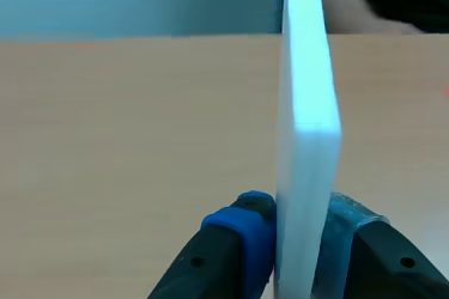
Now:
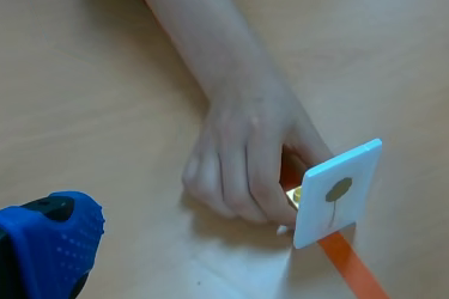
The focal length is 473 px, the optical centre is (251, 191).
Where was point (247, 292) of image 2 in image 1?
out of view
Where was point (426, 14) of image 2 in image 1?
out of view
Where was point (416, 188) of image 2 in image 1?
out of view
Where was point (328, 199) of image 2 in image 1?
out of view
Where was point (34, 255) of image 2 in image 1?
on the gripper
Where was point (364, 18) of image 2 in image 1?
out of view
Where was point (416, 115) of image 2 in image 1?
out of view
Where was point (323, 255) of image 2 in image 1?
out of view
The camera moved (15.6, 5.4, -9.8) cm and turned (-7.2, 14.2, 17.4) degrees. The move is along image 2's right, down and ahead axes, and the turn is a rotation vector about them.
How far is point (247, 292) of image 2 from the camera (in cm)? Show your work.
Same point in image 1: out of view, so can't triangulate
Depth by eye: about 31.2 cm
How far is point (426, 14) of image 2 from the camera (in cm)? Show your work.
Same point in image 1: out of view, so can't triangulate
Depth by eye: about 51.3 cm
